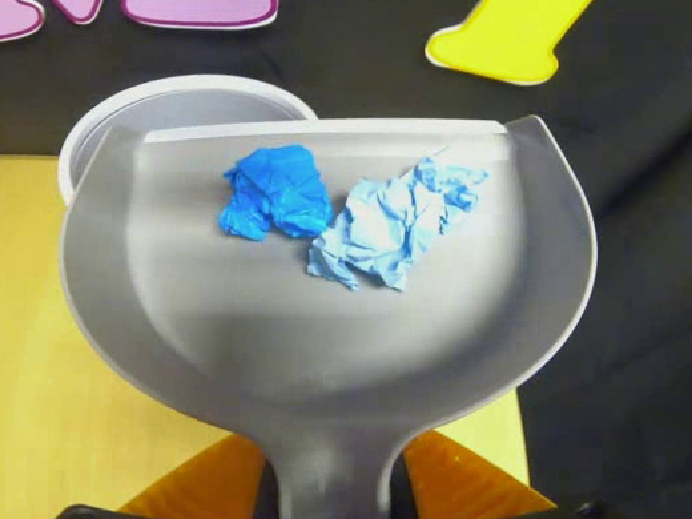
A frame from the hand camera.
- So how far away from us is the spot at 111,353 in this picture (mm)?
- I'd estimate 118 mm.
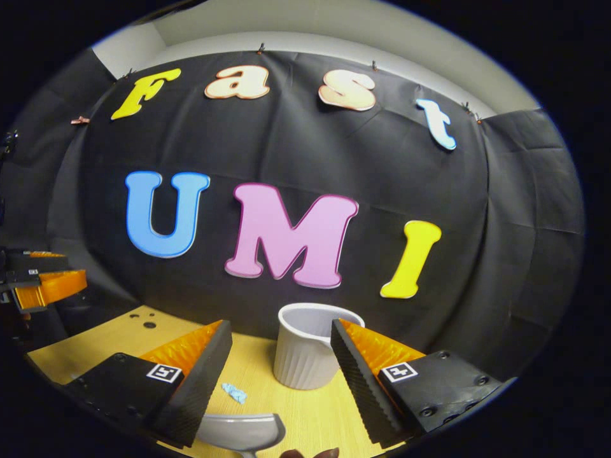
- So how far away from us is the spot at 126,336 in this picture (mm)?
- I'd estimate 393 mm.
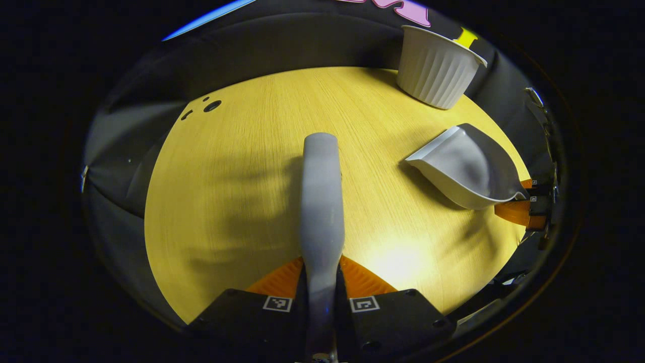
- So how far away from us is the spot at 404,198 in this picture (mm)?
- I'd estimate 182 mm.
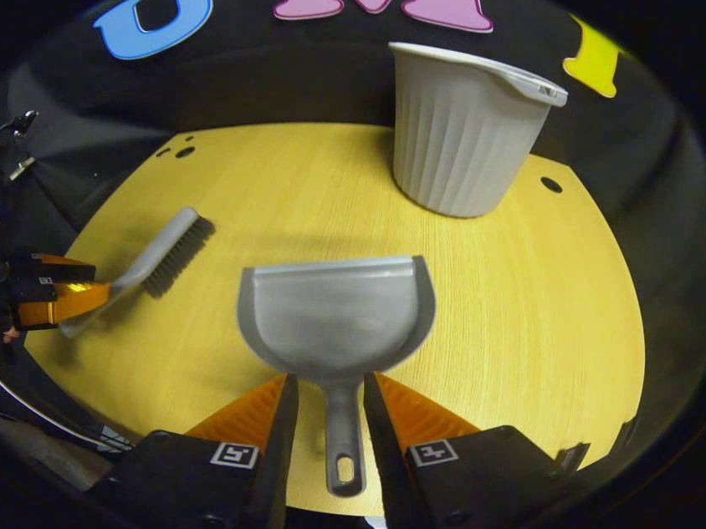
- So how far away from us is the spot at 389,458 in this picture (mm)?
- I'd estimate 80 mm.
